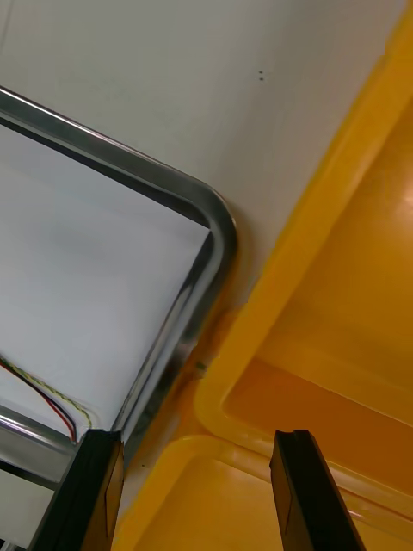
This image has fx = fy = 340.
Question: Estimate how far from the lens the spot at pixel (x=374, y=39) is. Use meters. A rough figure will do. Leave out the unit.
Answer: 0.18

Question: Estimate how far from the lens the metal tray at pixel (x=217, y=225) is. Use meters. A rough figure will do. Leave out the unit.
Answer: 0.19

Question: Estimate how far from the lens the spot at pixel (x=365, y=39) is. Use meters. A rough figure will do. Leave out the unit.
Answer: 0.18

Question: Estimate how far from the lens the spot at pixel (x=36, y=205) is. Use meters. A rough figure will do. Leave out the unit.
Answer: 0.22

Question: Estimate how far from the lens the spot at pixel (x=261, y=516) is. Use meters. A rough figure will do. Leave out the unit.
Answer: 0.29

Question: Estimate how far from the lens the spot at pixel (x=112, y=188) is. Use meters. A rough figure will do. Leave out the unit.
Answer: 0.21

